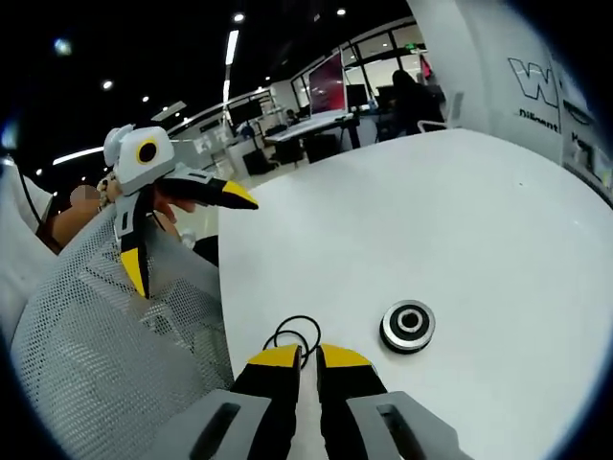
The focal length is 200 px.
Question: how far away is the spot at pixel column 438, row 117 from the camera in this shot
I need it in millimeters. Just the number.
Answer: 1348

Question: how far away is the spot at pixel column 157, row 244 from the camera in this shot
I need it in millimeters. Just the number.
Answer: 202

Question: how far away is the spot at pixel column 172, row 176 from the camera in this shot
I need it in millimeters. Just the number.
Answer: 194

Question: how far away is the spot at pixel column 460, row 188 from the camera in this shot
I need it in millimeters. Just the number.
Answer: 278

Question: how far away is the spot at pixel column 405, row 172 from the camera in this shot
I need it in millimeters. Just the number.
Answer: 368

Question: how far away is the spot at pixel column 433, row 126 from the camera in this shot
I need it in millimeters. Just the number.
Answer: 1264

